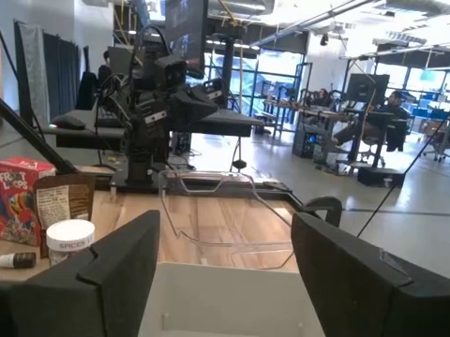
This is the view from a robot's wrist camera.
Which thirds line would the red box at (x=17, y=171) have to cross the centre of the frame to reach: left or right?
right
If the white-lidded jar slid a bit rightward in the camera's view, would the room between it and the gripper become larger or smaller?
smaller
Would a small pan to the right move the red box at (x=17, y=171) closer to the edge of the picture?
yes
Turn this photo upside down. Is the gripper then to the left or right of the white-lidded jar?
left
